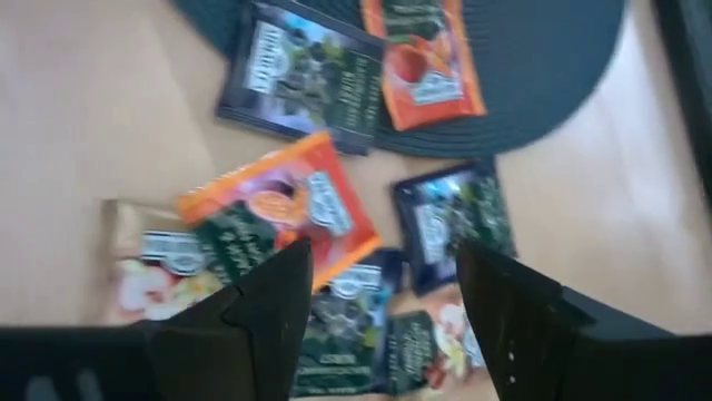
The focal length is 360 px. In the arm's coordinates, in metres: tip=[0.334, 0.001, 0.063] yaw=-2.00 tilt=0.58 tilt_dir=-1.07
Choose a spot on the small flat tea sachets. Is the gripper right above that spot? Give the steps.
Small flat tea sachets: at (324, 238)
Spot straight below the gripper: (324, 251)
Offset right in the picture: about 0.000 m
Offset up in the picture: about 0.005 m
Picture right, in the arm's axes = (cos(yaw), sin(yaw)) = (cos(-2.00), sin(-2.00)) = (-0.416, -0.909)
Picture up, in the arm's axes = (-sin(yaw), cos(yaw)) = (0.909, -0.416)
Move = offset right * picture right + offset up * picture up = 0.000 * (-0.416, -0.909) + 0.005 * (0.909, -0.416) = (0.005, -0.002) m
Target = tip + move = (0.334, 0.001) + (0.005, -0.002) = (0.339, -0.001) m
Length of the move = sqrt(0.005^2 + (-0.002)^2) = 0.005 m
Lined up (within 0.02 m)? 0.005 < 0.02, so yes
